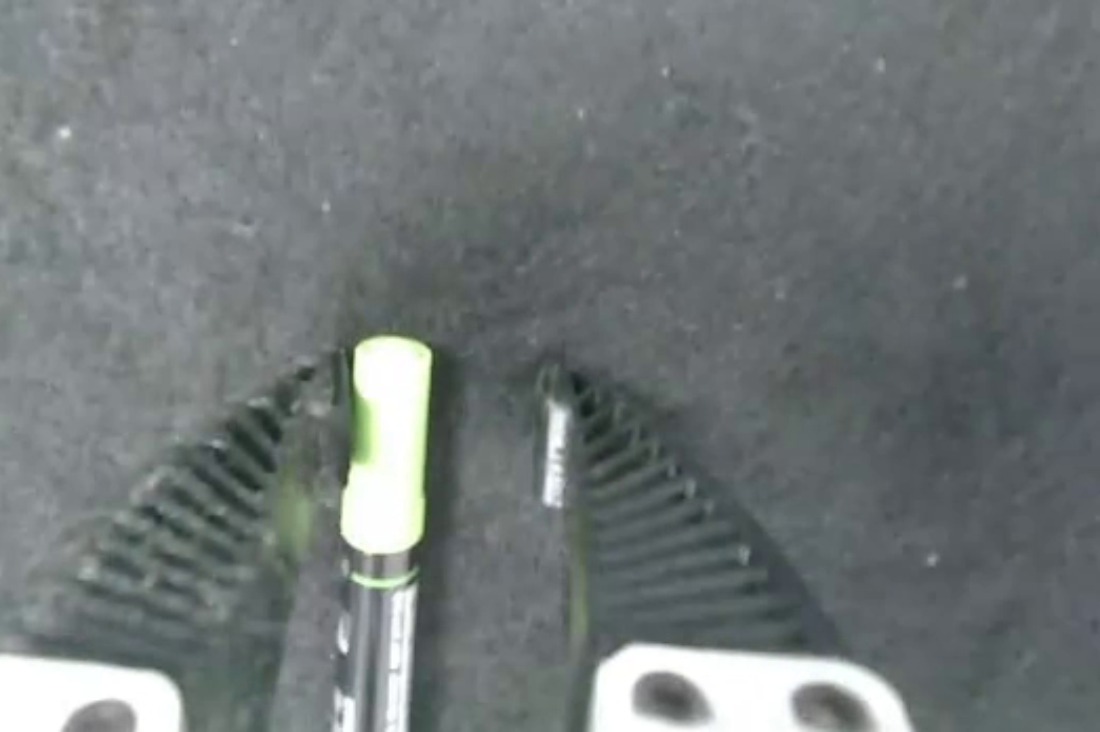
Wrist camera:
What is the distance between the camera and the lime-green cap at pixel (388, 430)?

117mm

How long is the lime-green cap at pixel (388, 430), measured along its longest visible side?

27mm

